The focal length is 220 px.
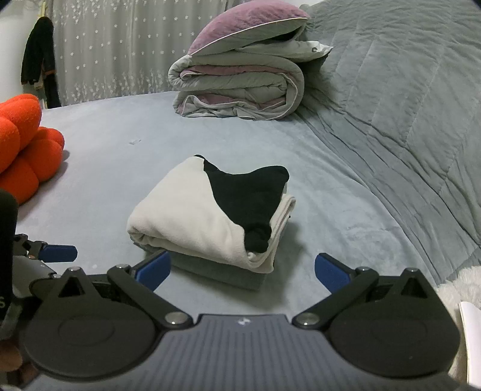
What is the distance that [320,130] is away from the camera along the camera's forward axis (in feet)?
2.127

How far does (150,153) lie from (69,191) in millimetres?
219

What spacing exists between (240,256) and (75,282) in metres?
0.149

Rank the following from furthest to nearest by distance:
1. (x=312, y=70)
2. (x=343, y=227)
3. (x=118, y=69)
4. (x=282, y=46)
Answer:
(x=118, y=69)
(x=312, y=70)
(x=282, y=46)
(x=343, y=227)

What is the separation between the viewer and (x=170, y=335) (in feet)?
0.156

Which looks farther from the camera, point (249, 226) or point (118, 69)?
point (118, 69)

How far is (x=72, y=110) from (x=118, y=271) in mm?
1362

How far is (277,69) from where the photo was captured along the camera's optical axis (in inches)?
26.55

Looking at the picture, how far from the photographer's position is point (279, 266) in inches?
10.76

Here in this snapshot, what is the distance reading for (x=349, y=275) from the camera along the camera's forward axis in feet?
0.287

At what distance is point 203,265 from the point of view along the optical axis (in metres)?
0.251

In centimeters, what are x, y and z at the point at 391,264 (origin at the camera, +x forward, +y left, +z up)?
(26.3, -21.2, -9.3)

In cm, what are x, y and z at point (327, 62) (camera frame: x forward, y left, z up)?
(66.3, -30.5, 49.9)

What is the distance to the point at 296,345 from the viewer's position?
0.150 ft

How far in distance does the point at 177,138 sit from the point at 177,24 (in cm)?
164.6

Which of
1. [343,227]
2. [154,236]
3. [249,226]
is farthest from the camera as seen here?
[343,227]

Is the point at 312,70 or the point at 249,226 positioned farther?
the point at 312,70

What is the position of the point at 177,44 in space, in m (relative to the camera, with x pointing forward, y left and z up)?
(1.558, 0.579, 1.356)

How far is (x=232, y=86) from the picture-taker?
2.315 feet

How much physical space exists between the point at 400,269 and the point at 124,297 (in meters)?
0.333

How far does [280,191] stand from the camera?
0.259 metres

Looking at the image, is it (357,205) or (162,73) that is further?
(162,73)
